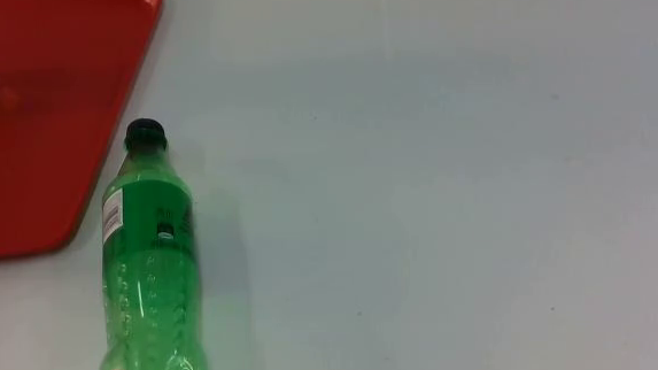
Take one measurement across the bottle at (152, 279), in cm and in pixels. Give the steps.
True size: about 5.7 cm
Opposite edges: (103, 279), (199, 279)
Size in pixels = 199 - 103 = 96 px
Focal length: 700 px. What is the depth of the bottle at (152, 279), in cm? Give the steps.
Distance from the camera = focal length * true size / size in pixels = 700 * 5.7 / 96 = 41.6 cm
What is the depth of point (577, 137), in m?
0.556
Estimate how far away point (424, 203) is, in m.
0.515
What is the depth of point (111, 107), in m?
0.585
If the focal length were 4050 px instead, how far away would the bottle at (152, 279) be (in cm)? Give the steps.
Distance from the camera = focal length * true size / size in pixels = 4050 * 5.7 / 96 = 240.5 cm
